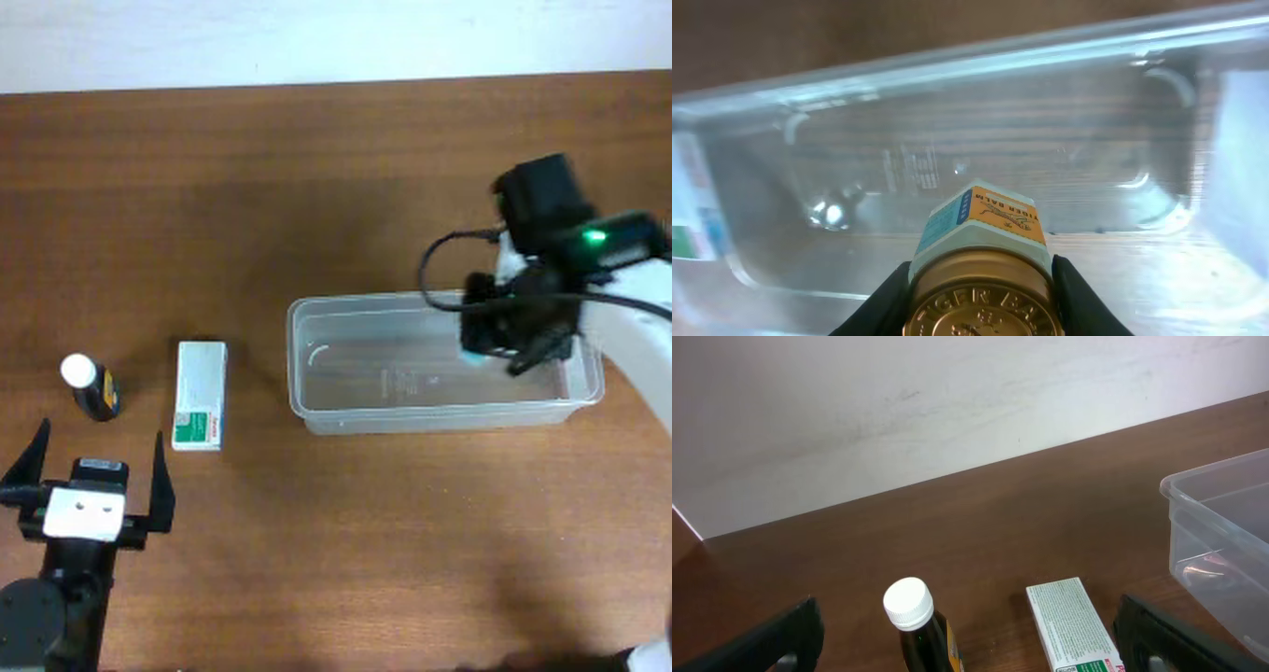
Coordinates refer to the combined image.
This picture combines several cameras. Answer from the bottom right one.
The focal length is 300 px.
**Question:** Relative to the TCP, is the white cap @ column 917, row 625 off to the right?
A) No
B) Yes
**Answer:** A

**Question:** How much reach is still needed along the approach axis to get level with the white cap @ column 917, row 625?
A) 6 centimeters
B) 15 centimeters
C) 9 centimeters
**Answer:** A

**Question:** Which way, up or down in the wrist camera picture, should the jaws move so they point straight at the white cap @ column 917, row 625?
A) up
B) down
**Answer:** B

